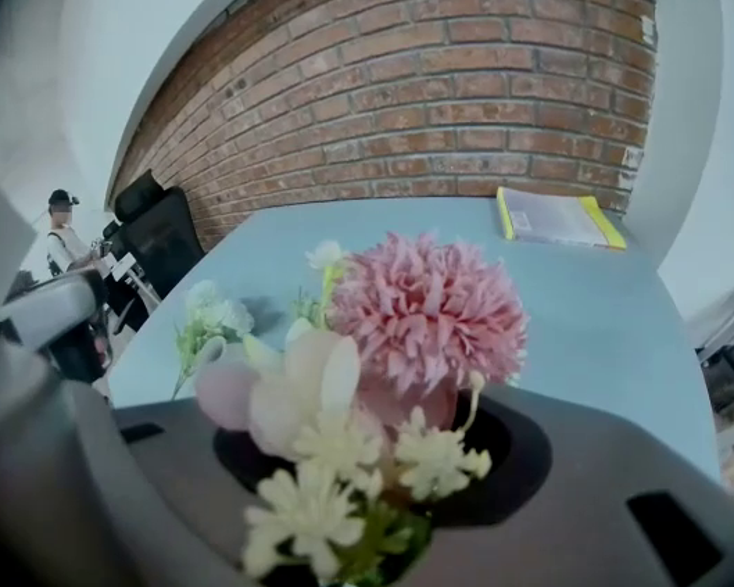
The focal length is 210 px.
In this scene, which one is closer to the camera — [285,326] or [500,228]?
[285,326]

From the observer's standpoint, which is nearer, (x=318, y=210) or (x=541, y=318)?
(x=541, y=318)

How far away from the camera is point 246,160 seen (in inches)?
24.80

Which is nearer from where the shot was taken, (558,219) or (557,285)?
(557,285)

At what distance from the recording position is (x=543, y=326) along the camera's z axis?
222 mm

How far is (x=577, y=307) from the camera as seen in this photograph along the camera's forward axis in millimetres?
218

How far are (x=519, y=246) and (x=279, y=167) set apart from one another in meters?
0.732

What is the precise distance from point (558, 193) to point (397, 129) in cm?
43.3

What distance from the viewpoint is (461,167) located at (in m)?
0.423

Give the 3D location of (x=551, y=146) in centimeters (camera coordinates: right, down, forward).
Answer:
(40.5, -31.7, 29.3)

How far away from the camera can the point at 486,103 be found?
292 mm

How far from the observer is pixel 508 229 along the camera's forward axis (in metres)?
0.334

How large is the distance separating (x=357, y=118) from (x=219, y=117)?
1.794 feet

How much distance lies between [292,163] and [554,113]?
28.42 inches

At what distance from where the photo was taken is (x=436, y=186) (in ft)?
1.598

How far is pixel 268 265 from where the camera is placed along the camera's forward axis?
1.560ft

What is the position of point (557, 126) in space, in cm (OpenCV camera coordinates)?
(40.1, -34.6, 25.8)
